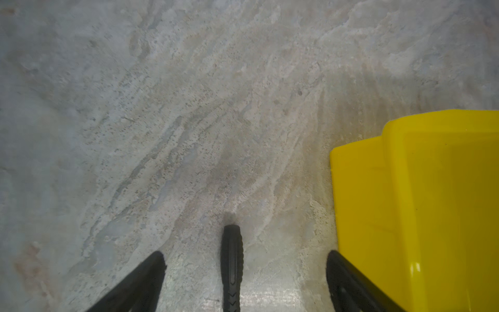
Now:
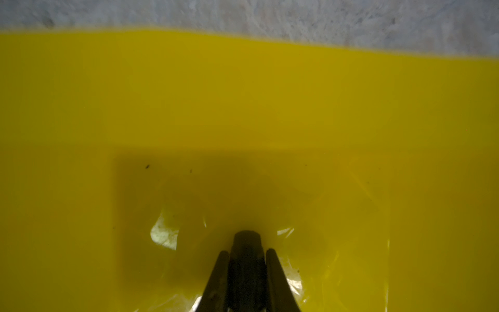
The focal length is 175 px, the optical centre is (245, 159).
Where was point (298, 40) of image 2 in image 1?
[399, 94]
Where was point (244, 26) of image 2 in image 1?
[376, 89]
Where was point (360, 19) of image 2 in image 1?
[424, 83]
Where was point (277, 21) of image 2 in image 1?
[390, 86]
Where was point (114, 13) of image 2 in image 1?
[326, 87]
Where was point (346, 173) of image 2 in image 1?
[431, 157]
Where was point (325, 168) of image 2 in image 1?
[421, 155]
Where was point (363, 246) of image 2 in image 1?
[444, 196]
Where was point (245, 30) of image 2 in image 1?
[377, 91]
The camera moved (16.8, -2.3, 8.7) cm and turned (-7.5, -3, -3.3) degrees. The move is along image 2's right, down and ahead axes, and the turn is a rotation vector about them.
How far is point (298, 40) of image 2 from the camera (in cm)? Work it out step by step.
Same point in image 1: (399, 94)
Lens distortion: small, but non-square pixels can throw off triangulation
Depth ≈ 10.0 cm
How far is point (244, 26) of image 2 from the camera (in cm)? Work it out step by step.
Same point in image 1: (376, 89)
Lens distortion: small, but non-square pixels can throw off triangulation
Depth ≈ 9.6 cm
